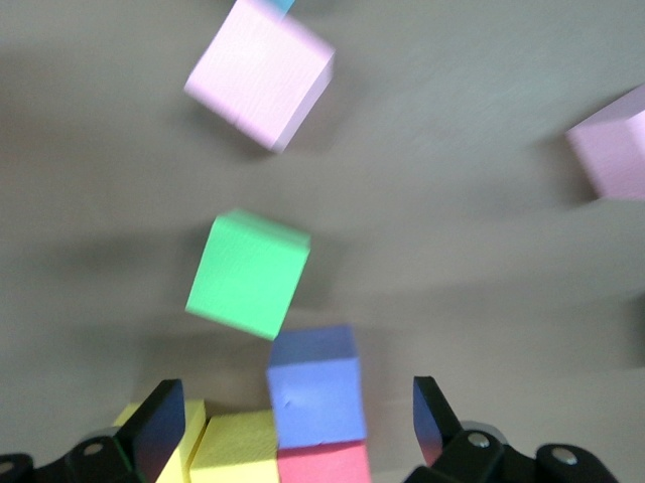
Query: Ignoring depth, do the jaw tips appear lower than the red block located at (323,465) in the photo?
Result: no
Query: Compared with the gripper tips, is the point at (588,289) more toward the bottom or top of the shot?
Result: top
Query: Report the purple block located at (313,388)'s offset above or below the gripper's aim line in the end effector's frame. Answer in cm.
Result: down: 4.5 cm
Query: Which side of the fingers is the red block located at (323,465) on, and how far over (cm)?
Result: right: 1.0 cm
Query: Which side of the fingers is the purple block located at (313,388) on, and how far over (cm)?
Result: right: 0.5 cm
